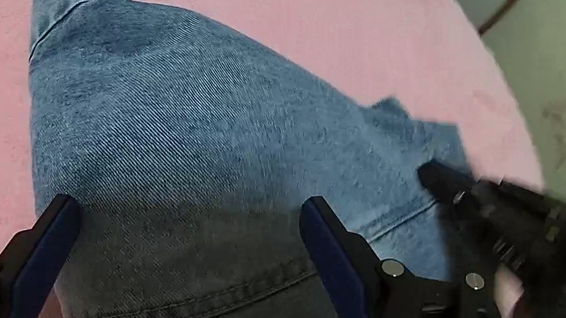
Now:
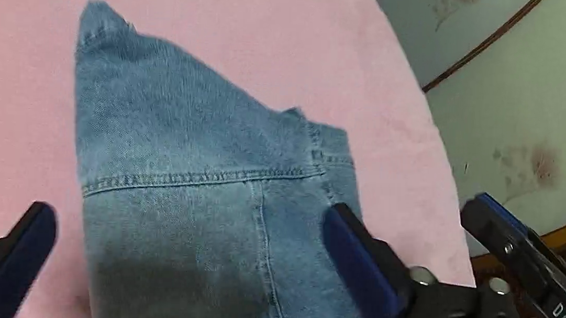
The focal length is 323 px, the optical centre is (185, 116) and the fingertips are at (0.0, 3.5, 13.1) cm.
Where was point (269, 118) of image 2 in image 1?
[363, 119]
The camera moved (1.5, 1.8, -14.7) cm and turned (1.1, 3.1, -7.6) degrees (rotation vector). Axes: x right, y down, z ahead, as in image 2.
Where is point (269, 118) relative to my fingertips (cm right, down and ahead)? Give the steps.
Match in image 1: (363, 119)
Lens distortion: too large to triangulate
Estimated depth ≈ 34.8 cm
Right of the camera ≈ 9.3 cm
Down from the camera ≈ 0.3 cm
Offset = (right, down, depth) - fingertips = (9.3, 0.3, 34.8) - (0.0, 3.5, 13.1) = (9.3, -3.2, 21.7) cm
Between the fingers? no
